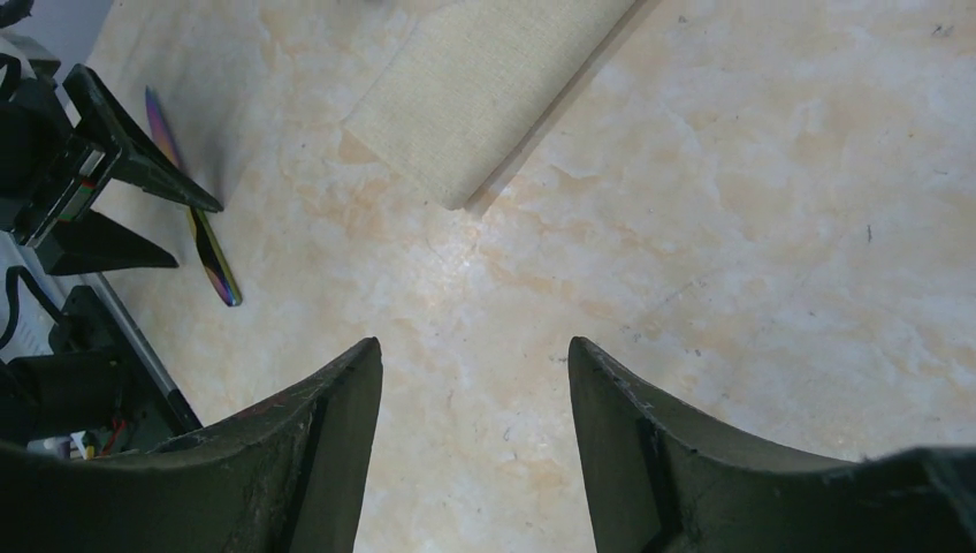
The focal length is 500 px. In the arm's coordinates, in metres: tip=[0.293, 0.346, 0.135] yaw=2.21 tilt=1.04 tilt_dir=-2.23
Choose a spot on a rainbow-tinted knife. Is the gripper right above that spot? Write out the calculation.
Rainbow-tinted knife: at (208, 248)
Spot straight below the gripper: (575, 343)
Offset right in the image ~ -0.279 m
Offset up in the image ~ 0.068 m
Image right, in the arm's axes = (cos(yaw), sin(yaw)) = (cos(2.21), sin(2.21)) = (-0.597, 0.803)
Image up, in the arm's axes = (-sin(yaw), cos(yaw)) = (-0.803, -0.597)
Move = offset right * image right + offset up * image up = -0.279 * (-0.597, 0.803) + 0.068 * (-0.803, -0.597) = (0.112, -0.265) m
Goal = tip + move = (0.293, 0.346) + (0.112, -0.265) = (0.405, 0.081) m
Distance to move = sqrt(0.112**2 + (-0.265)**2) = 0.288 m
Lined up (within 0.02 m)? 0.288 >= 0.02, so no
